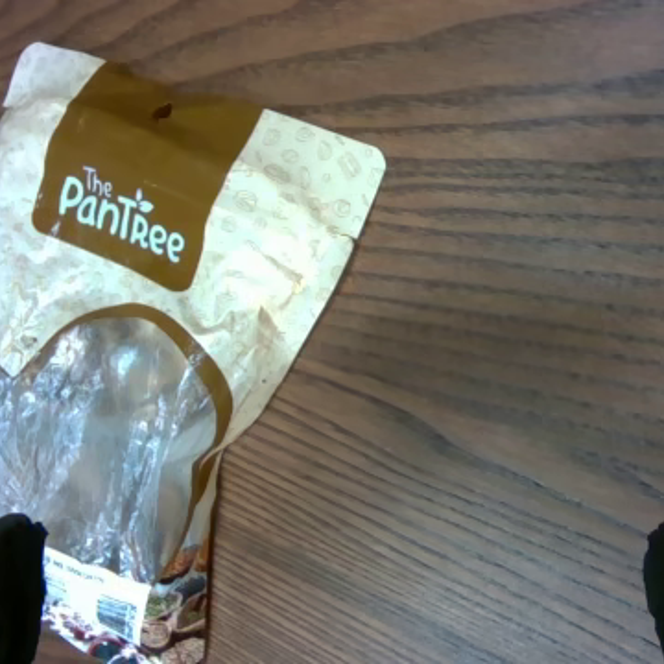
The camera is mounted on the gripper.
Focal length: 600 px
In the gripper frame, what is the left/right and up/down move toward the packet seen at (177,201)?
Move 58 mm left and 30 mm up.
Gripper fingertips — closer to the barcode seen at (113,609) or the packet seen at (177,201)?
The packet is the nearer one.
